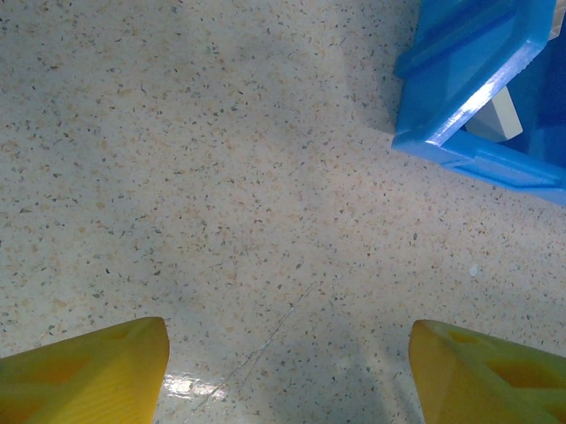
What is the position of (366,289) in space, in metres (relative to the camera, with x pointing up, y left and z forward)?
(-0.057, -0.061, 0.252)

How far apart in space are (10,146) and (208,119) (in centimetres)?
11.1

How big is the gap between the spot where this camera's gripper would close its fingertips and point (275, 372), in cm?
16.1

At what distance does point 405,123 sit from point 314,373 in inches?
7.32

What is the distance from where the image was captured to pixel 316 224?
240 mm

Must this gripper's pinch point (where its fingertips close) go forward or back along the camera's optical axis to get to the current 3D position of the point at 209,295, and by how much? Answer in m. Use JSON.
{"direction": "forward", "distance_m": 0.128}

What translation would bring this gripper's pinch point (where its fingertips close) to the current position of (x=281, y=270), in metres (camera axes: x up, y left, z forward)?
(-0.006, 0.002, 0.141)

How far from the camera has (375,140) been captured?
0.821 ft

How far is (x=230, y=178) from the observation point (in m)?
0.223

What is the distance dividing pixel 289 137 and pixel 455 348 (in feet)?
0.598

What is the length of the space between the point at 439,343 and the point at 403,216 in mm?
192

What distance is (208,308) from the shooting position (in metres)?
0.221

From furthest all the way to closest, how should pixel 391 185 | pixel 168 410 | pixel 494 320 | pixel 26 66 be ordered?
pixel 494 320
pixel 391 185
pixel 168 410
pixel 26 66

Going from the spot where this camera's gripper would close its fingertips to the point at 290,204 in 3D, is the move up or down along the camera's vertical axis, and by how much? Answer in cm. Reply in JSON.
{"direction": "up", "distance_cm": 3.9}

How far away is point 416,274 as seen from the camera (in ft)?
0.863

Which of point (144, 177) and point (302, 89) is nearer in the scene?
point (144, 177)

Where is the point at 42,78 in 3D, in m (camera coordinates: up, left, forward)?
(0.076, 0.136, 0.193)

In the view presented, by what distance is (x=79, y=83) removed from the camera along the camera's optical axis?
0.198 meters

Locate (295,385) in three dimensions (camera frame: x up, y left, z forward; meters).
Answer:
(-0.121, -0.009, 0.239)

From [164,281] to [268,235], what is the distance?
2.83 inches

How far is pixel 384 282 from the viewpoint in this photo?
0.838ft

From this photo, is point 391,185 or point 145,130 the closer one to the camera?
point 145,130

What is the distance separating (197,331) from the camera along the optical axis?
0.721 ft

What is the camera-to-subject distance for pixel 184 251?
8.52 inches

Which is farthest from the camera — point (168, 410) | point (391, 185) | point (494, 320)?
point (494, 320)

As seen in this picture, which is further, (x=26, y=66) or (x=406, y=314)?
(x=406, y=314)

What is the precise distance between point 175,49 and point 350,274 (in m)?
0.189
